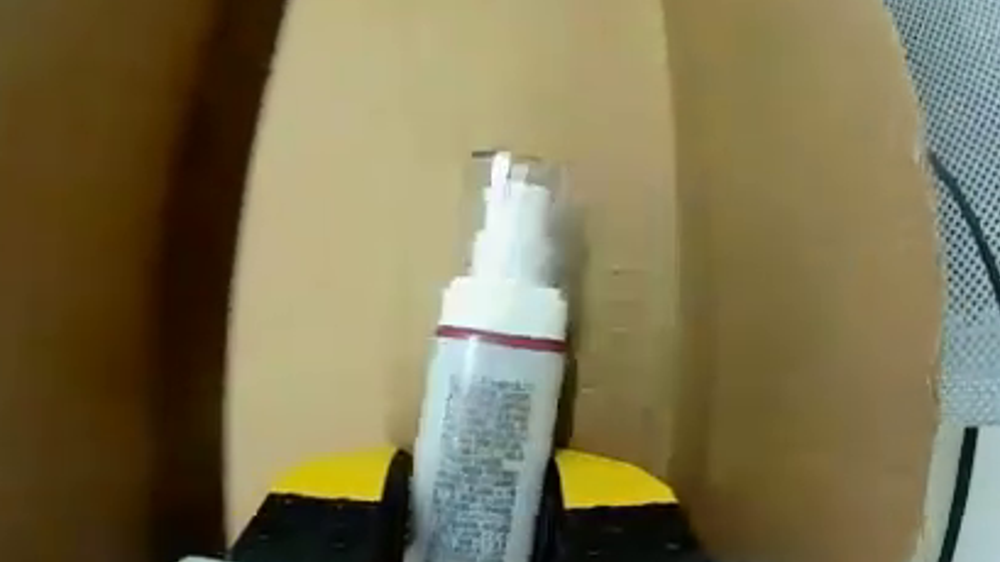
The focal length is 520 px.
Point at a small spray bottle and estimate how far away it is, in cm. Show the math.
Pixel: (497, 353)
Edges: (422, 399), (553, 421)
Size in the image = sqrt((553 - 422)^2 + (421 - 399)^2) = 133 px
Physical size: about 2.7 cm
Depth = focal length * physical size / size in the image = 520 * 2.7 / 133 = 10.6 cm
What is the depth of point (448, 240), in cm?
13.6
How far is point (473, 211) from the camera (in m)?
0.137
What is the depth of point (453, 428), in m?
0.096
